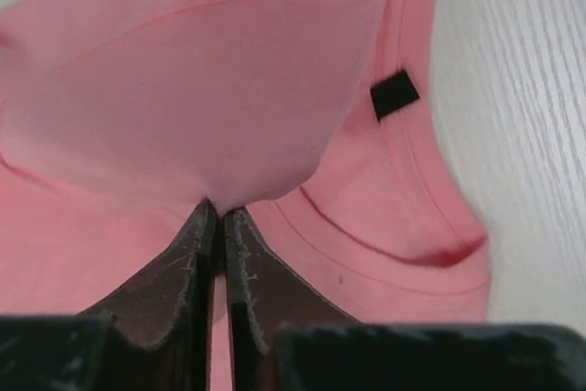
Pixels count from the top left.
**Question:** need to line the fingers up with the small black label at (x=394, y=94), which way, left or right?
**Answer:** right

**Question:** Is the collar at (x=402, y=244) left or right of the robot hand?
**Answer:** right

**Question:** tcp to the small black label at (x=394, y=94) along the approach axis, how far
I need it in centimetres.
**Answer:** ~9.6 centimetres

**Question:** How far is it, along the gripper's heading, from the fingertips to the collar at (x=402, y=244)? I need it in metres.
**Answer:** ~0.049 metres

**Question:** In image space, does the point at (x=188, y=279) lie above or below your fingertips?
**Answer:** below

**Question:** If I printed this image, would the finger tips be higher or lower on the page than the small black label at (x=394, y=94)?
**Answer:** lower

